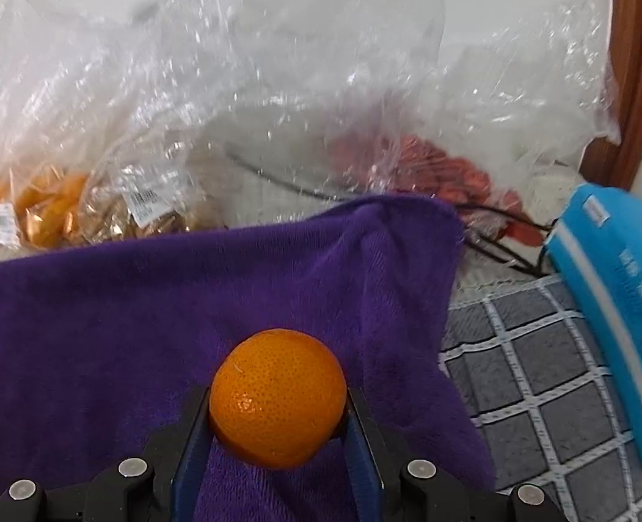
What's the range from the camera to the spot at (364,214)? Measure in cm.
20.4 centimetres.
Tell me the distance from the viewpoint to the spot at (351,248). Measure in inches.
7.6 inches.
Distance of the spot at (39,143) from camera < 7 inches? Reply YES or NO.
NO.
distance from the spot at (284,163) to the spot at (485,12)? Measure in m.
0.258 metres.
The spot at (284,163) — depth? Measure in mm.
225 millimetres.
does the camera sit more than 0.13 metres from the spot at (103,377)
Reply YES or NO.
YES.
